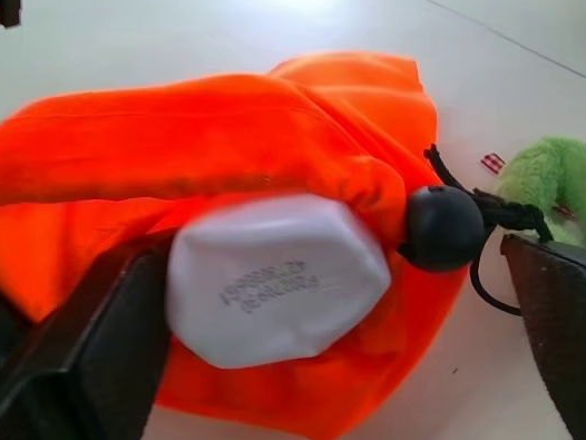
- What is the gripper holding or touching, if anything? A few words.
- Possibly the orange bag
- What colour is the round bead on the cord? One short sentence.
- The bead is black.
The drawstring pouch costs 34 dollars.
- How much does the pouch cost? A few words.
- 34 dollars
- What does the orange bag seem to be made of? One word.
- Fabric
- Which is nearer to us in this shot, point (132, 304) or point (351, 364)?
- Point (132, 304).
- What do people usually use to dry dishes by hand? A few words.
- A tea towel
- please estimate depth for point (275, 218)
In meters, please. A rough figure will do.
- About 0.08 meters.
